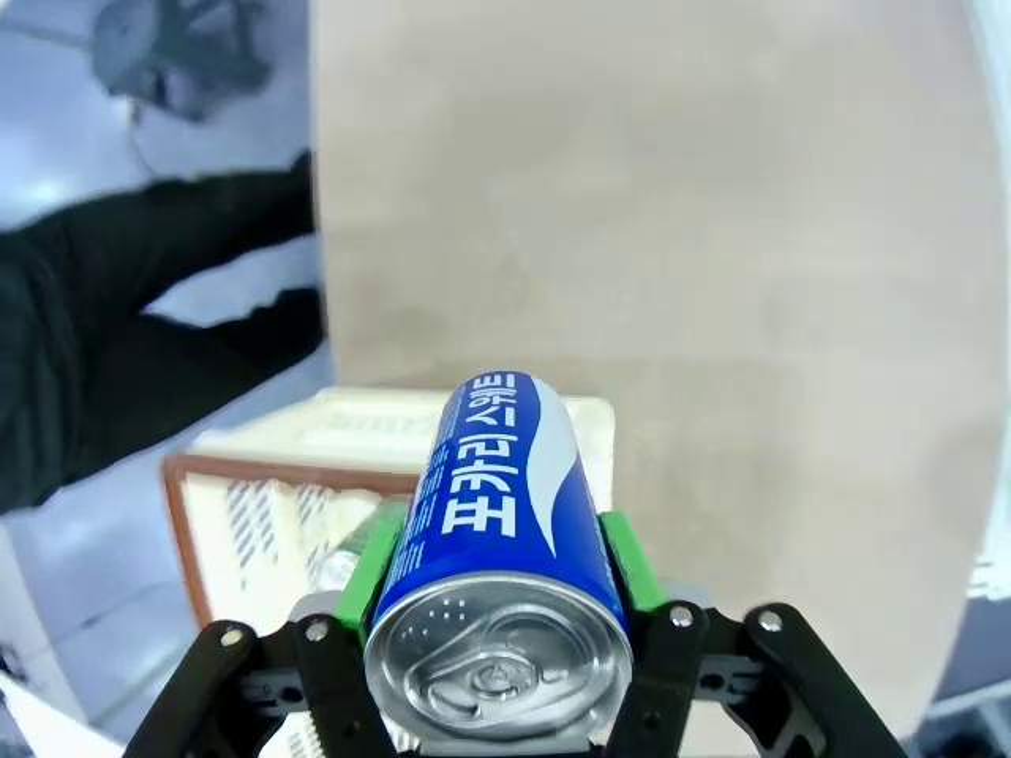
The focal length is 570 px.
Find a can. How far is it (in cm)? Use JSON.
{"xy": [496, 643], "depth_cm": 9.9}
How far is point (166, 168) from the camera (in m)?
1.44
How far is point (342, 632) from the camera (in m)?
0.10
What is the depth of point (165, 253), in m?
0.72
